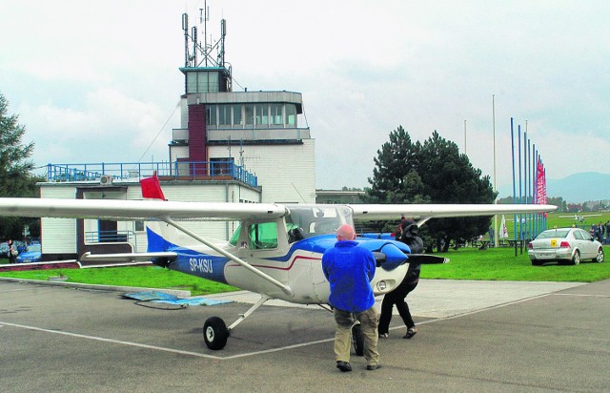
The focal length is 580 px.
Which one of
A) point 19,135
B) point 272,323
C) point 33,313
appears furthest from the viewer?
point 19,135

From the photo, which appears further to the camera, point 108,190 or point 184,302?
point 108,190

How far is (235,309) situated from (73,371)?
5.80 metres

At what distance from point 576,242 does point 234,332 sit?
56.0 feet

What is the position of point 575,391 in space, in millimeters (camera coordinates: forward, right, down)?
(5898, 2738, 1975)

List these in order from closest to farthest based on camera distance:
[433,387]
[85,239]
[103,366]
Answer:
[433,387] → [103,366] → [85,239]

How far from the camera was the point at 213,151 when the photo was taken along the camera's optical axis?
39750 millimetres

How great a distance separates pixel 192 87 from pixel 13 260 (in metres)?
18.7

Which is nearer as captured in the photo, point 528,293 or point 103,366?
point 103,366

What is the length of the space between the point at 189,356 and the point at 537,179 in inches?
1269

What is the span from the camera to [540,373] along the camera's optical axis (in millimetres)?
6668

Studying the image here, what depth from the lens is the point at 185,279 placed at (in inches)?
794

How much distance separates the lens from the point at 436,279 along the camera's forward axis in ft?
64.1

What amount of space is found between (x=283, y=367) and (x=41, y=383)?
288 cm

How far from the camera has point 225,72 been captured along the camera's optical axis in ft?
149

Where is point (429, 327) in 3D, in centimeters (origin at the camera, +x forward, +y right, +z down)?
(1010, 216, 227)

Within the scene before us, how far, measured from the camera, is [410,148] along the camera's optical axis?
43.6m

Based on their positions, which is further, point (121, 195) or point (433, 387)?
point (121, 195)

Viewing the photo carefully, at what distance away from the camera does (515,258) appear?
2808 cm

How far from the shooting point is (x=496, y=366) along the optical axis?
277 inches

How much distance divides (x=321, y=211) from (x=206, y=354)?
110 inches

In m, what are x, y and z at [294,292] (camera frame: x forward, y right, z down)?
(8.83, -0.15, 1.45)

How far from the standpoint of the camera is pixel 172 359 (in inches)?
320
